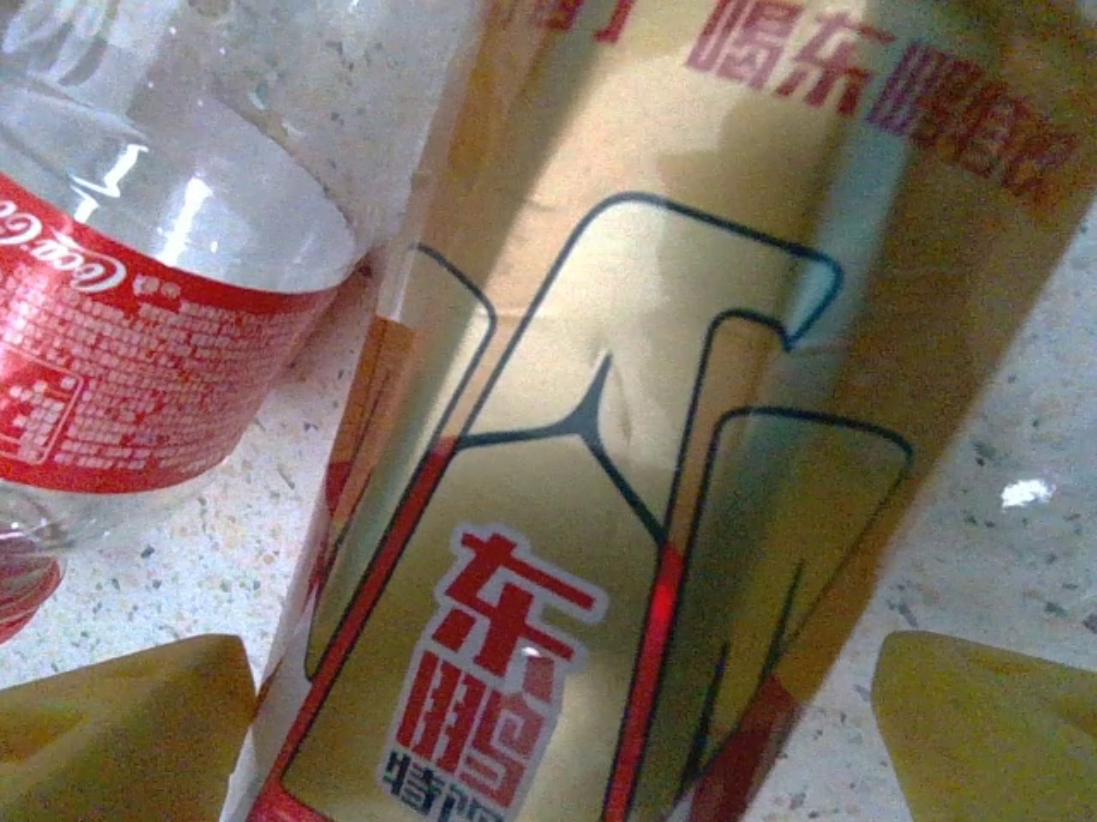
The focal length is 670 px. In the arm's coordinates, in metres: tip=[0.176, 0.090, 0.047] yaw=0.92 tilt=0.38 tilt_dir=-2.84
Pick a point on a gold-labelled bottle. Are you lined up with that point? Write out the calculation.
Gold-labelled bottle: at (652, 428)
Where the gripper would land: (561, 666)
Offset right in the image: about 0.016 m
Offset up in the image: about 0.041 m
Image right, in the arm's axes = (cos(yaw), sin(yaw)) = (cos(0.92), sin(0.92)) = (0.606, 0.796)
Image up, in the arm's axes = (-sin(yaw), cos(yaw)) = (-0.796, 0.606)
Move = offset right * image right + offset up * image up = 0.016 * (0.606, 0.796) + 0.041 * (-0.796, 0.606) = (-0.023, 0.038) m
New position = tip + move = (0.176, 0.090) + (-0.023, 0.038) = (0.153, 0.128) m
Distance to move = sqrt((-0.023)^2 + 0.038^2) = 0.044 m
Lined up (within 0.02 m)? 0.044 >= 0.02, so no
